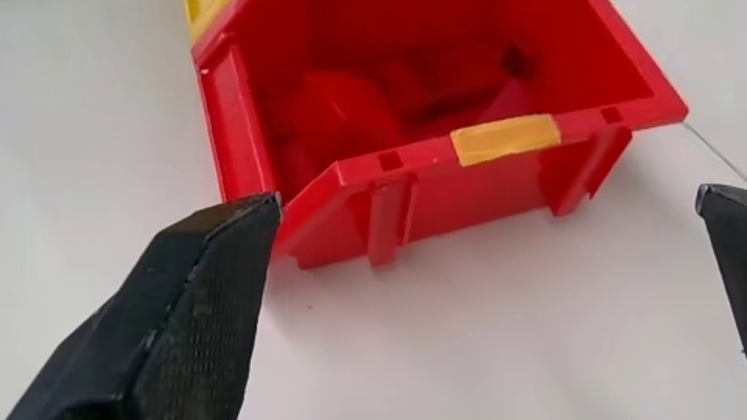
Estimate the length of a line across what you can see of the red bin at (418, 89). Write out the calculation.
Physical size: about 18.0 cm
Edge pixels: (210, 134), (639, 43)
Size in the image = sqrt((639 - 210)^2 + (134 - 43)^2) = 439 px
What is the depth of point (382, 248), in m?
0.250
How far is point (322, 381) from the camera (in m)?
0.235
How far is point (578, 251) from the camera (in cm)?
28.4
